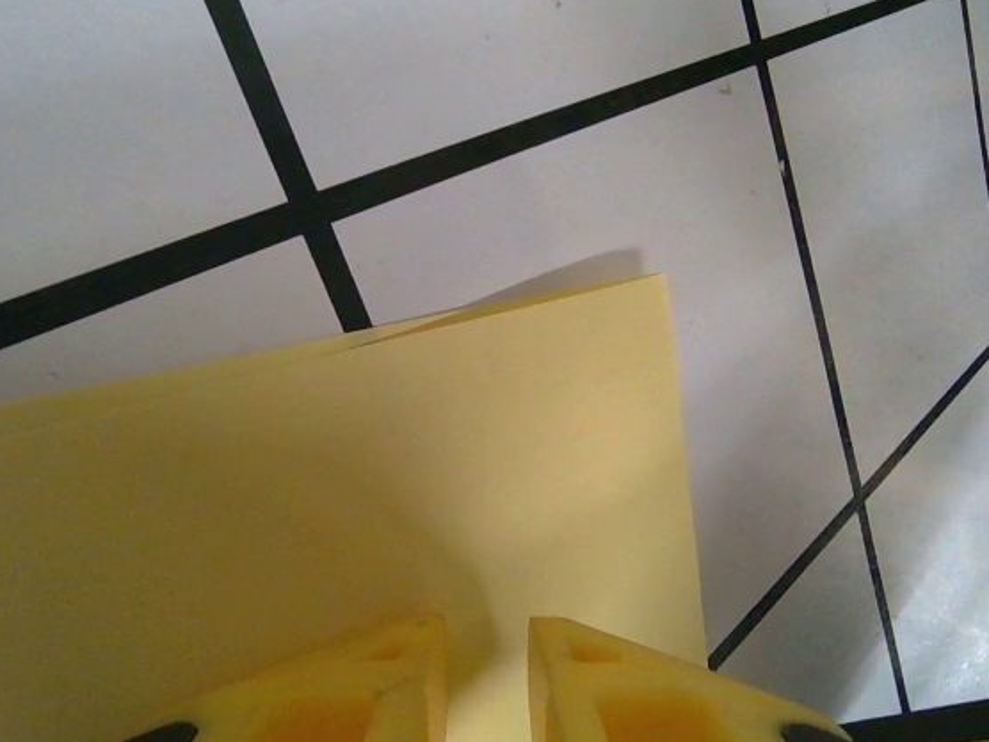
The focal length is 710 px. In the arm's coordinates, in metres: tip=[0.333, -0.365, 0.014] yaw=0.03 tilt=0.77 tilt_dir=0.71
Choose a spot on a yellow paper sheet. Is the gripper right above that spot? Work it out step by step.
Yellow paper sheet: at (482, 470)
Going straight down, the gripper lands at: (463, 640)
Gap right in the image ≈ 0.004 m
Gap up in the image ≈ 0.024 m
Image right, in the arm's axes = (cos(yaw), sin(yaw)) = (cos(0.03), sin(0.03)) = (1.000, 0.030)
Image up, in the arm's axes = (-sin(yaw), cos(yaw)) = (-0.030, 1.000)
Move = gap right × image right + gap up × image up = 0.004 × (1.000, 0.030) + 0.024 × (-0.030, 1.000) = (0.003, 0.024) m
Goal = tip + move = (0.333, -0.365) + (0.003, 0.024) = (0.336, -0.341) m
Distance to move = √(0.003² + 0.024²) = 0.024 m
Lined up (within 0.02 m)? 0.024 ≥ 0.02, so no
